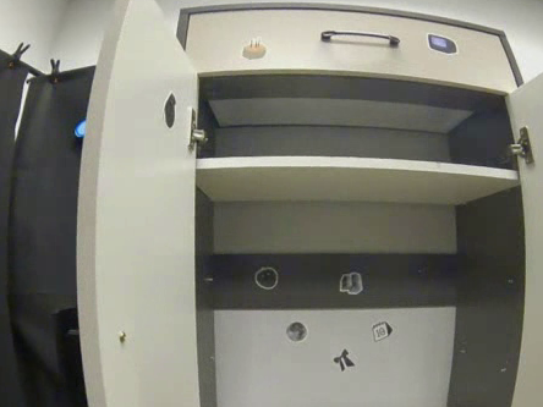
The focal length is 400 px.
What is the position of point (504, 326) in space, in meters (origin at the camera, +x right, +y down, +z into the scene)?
(0.351, 0.188, 0.482)

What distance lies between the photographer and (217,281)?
29.05 inches

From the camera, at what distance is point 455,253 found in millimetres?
699

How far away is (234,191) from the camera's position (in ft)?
2.065

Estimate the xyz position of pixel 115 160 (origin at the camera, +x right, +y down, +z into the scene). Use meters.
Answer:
(-0.112, -0.040, 0.269)

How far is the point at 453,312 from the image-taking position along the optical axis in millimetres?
683

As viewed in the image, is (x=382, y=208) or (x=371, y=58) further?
(x=382, y=208)

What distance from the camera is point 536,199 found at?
1.382 ft

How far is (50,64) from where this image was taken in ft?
3.519

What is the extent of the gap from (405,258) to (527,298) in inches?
12.08

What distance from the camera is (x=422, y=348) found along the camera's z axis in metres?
0.676

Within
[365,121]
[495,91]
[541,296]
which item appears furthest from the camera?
[365,121]

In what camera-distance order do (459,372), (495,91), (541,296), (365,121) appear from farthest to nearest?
(365,121), (459,372), (495,91), (541,296)

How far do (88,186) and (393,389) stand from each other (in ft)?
2.306

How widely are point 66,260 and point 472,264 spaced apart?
0.934 metres

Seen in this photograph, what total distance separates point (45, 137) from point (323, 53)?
84.3 centimetres

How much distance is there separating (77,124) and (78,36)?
33.64 inches

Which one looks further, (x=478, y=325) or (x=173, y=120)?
(x=478, y=325)

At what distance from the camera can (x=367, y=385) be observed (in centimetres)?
67.2

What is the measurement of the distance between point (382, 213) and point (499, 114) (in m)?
0.319

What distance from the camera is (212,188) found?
0.612 m

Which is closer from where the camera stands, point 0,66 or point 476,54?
point 476,54

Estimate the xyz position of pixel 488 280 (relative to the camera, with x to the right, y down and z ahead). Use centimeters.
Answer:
(35.1, 12.3, 55.0)
